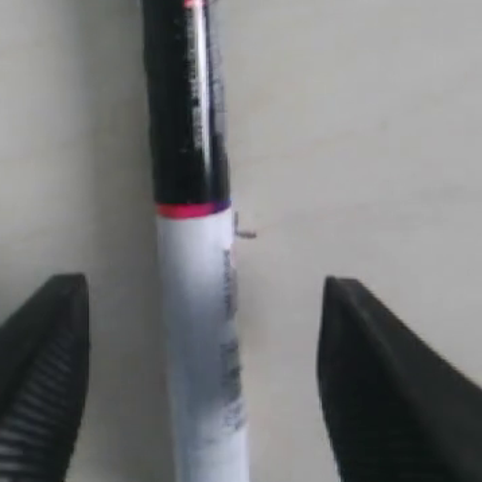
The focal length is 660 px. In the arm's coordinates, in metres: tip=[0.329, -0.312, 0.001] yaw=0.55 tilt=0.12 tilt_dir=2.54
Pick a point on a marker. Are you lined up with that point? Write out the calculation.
Marker: at (193, 260)
Going straight down, the gripper lands at: (212, 325)
Error right in the picture ≈ -0.003 m
Error up in the picture ≈ 0.012 m
Picture right, in the arm's axes = (cos(yaw), sin(yaw)) = (cos(0.55), sin(0.55)) = (0.853, 0.523)
Picture up, in the arm's axes = (-sin(yaw), cos(yaw)) = (-0.523, 0.853)
Move = error right * picture right + error up * picture up = -0.003 * (0.853, 0.523) + 0.012 * (-0.523, 0.853) = (-0.009, 0.009) m
Target = tip + move = (0.329, -0.312) + (-0.009, 0.009) = (0.320, -0.303) m
Distance to move = sqrt((-0.009)^2 + 0.009^2) = 0.013 m
Lined up (within 0.02 m)? 0.013 < 0.02, so yes
